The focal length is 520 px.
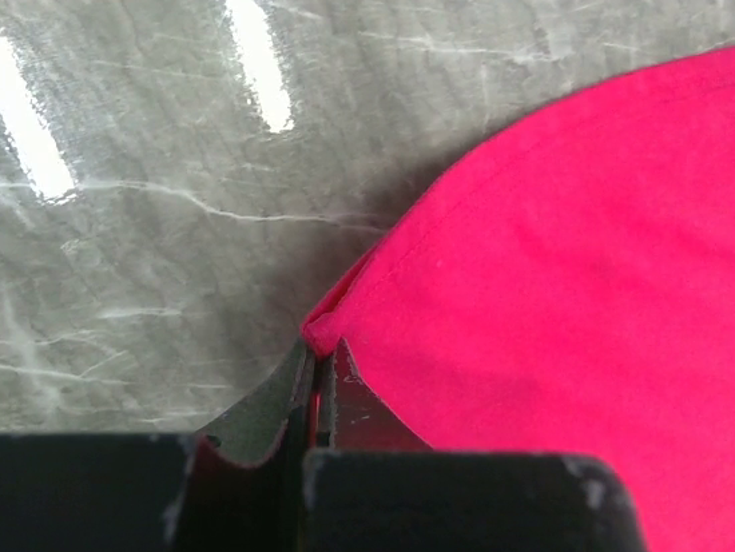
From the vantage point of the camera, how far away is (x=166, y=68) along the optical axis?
16.3 cm

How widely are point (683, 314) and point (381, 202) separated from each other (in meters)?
0.17

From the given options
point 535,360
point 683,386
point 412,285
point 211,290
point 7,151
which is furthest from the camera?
point 683,386

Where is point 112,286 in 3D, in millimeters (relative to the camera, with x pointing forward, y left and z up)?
(175, 87, -4)

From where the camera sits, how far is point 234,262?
7.37 inches

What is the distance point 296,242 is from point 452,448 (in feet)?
0.38

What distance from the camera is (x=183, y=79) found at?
0.17 metres

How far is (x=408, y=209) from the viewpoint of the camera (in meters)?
0.20

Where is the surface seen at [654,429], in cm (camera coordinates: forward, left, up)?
(28.2, -15.3, -8.2)

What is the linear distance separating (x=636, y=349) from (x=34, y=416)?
0.27m

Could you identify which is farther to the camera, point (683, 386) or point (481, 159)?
point (683, 386)

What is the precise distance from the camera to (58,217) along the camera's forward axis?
163 millimetres

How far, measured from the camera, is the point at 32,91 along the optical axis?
0.15 meters

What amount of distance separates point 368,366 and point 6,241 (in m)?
0.14

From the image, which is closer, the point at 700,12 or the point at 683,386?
the point at 700,12

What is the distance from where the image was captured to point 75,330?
0.17 meters

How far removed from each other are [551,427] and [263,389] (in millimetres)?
197

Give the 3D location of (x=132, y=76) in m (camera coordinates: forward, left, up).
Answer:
(0.160, 0.073, 0.062)

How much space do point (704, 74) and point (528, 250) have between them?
0.361ft

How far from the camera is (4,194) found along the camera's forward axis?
0.513ft

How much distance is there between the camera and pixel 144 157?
0.550 feet

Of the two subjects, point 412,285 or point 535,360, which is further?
point 535,360

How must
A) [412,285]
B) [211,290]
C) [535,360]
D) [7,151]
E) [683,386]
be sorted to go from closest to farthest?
[7,151] → [211,290] → [412,285] → [535,360] → [683,386]
